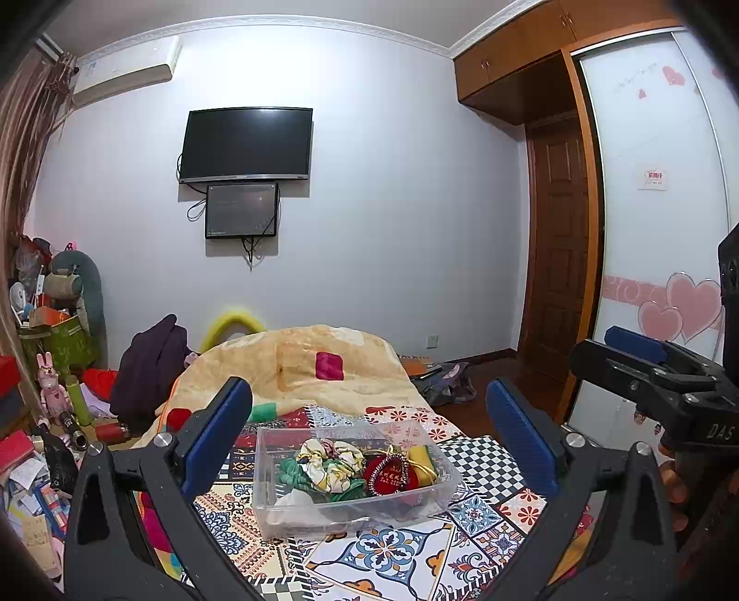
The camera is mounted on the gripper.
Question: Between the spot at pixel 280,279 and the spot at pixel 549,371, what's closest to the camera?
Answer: spot at pixel 280,279

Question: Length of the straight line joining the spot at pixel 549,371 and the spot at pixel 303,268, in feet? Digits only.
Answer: 6.5

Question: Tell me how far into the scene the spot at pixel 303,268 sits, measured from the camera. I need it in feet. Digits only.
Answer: 5.2

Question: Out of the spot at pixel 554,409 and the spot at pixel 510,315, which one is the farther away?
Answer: spot at pixel 510,315

